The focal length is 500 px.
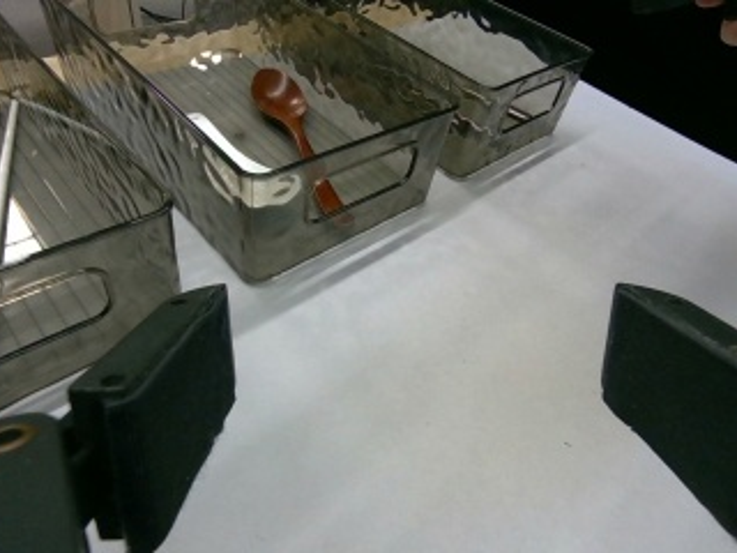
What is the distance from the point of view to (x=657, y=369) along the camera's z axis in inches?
3.15

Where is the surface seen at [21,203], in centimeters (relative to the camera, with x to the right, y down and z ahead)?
(-20.1, -4.2, 29.2)

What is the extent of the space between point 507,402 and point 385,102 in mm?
218

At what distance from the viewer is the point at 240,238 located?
0.259 m

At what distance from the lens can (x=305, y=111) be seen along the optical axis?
1.260 feet

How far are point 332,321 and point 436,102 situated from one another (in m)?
0.155

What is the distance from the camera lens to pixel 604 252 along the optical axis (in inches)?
13.98

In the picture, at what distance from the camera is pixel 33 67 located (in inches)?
10.96

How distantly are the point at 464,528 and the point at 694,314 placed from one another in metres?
0.168

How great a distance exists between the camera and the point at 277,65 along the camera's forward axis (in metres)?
0.445

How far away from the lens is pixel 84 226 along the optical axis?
0.944ft

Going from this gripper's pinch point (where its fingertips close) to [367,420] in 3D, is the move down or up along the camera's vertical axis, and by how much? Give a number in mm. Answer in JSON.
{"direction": "down", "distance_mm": 61}

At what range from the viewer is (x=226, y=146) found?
1.177ft

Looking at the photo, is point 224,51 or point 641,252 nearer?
point 641,252

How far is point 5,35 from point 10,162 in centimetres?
7.3

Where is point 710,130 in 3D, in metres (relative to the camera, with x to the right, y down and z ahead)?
(0.385, -0.165, 0.550)

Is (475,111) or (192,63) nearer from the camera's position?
(475,111)

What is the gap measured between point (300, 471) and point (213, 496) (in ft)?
0.121

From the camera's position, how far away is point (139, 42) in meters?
0.401

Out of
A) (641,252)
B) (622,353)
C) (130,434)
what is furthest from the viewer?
(641,252)

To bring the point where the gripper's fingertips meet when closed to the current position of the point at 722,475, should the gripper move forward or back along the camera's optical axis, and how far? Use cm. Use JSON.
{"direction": "back", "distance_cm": 4.4}

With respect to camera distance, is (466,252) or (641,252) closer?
(466,252)

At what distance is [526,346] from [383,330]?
8.3cm

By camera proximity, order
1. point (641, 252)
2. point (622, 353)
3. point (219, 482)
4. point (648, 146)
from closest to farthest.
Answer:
point (622, 353)
point (219, 482)
point (641, 252)
point (648, 146)

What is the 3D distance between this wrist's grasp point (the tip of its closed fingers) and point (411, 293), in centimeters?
18.5

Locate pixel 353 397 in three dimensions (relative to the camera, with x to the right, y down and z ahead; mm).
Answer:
(-7, 59, 246)

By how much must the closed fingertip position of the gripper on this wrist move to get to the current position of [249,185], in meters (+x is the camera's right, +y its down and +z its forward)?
(-0.066, -0.049, 0.118)
